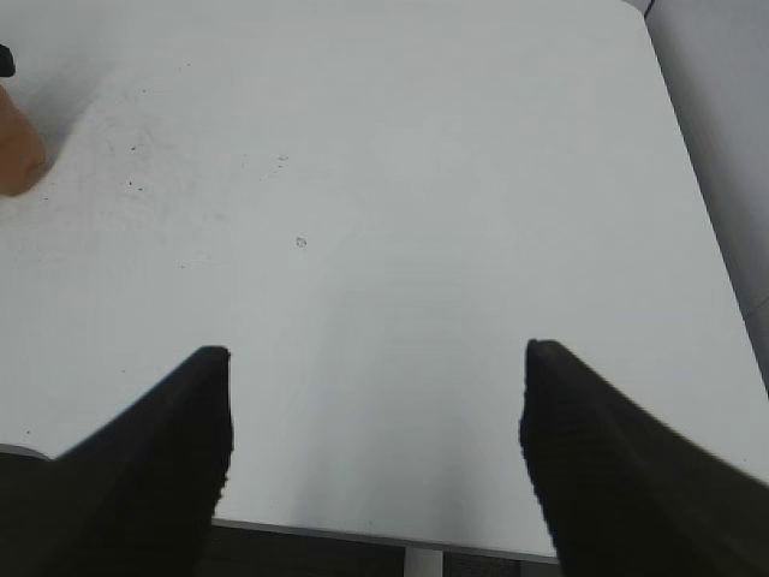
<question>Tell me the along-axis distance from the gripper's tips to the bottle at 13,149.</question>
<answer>about 11.3 inches</answer>
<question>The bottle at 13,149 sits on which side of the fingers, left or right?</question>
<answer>left</answer>
